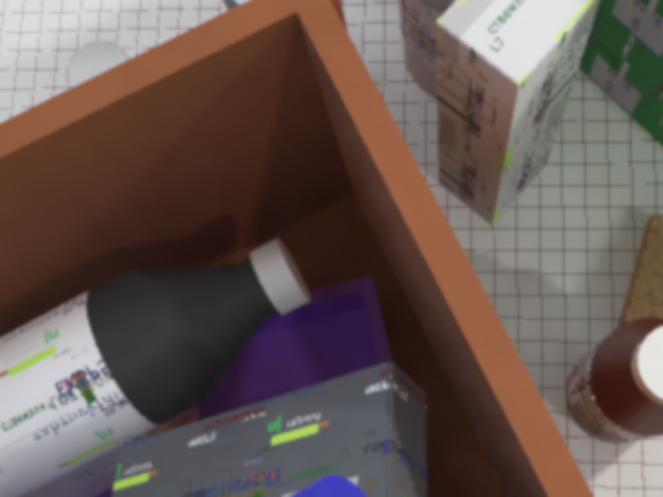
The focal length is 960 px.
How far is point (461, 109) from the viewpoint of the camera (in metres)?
0.407

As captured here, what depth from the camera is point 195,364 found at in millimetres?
388

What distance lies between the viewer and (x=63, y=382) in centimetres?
38.1

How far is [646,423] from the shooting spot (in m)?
0.392

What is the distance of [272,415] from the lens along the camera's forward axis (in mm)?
351

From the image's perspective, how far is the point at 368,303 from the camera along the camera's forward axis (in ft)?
1.608
